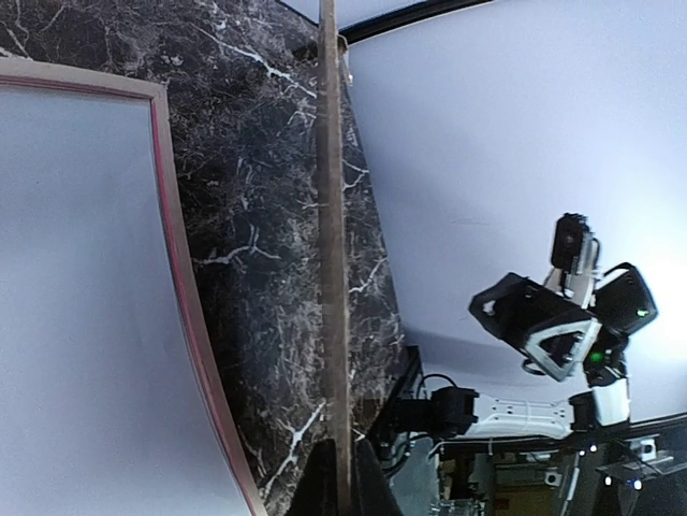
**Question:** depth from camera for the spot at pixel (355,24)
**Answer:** About 27.4 inches

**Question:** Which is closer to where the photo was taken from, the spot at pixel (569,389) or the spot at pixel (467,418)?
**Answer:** The spot at pixel (467,418)

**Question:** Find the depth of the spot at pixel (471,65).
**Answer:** About 25.4 inches

